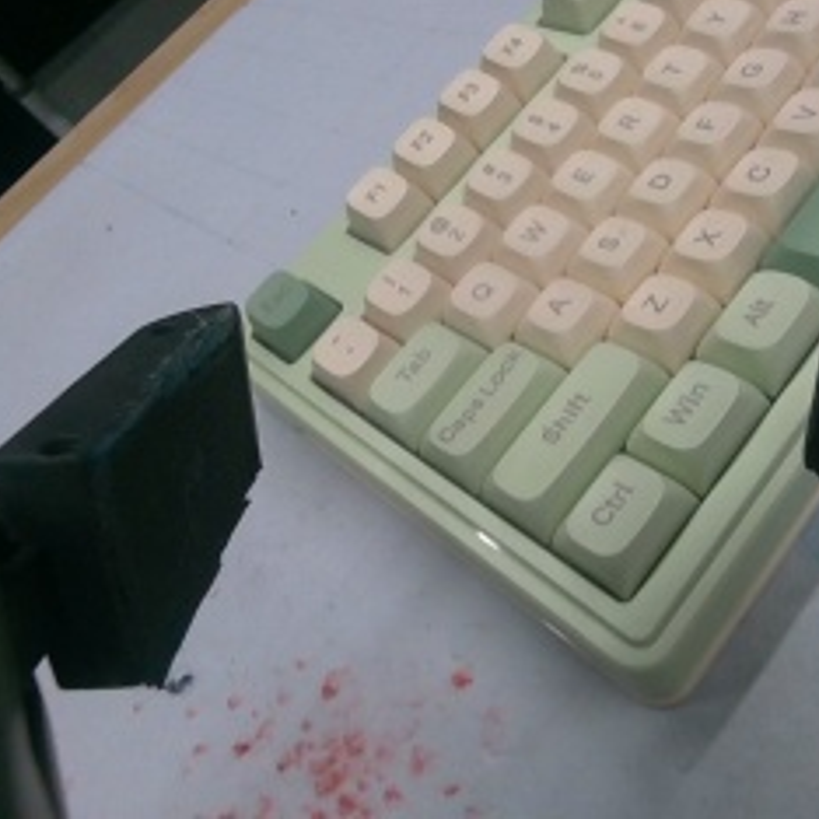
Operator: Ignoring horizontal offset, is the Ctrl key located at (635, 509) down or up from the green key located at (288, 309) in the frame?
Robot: down
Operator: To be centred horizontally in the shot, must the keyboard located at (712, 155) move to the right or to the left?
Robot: left
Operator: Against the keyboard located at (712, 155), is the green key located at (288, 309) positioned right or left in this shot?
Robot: left
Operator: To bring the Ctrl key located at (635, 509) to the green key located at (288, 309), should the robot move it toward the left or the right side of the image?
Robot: left
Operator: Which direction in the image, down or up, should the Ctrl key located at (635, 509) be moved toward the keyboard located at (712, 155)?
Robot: up
